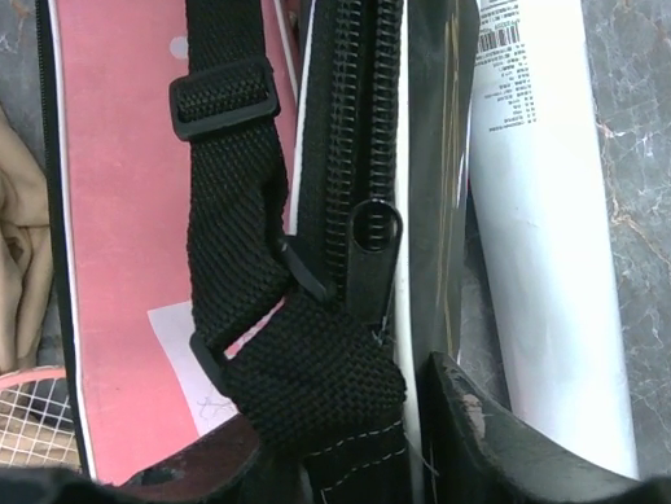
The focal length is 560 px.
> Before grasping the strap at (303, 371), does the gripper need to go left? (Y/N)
Y
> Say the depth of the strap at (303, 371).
8.9 cm
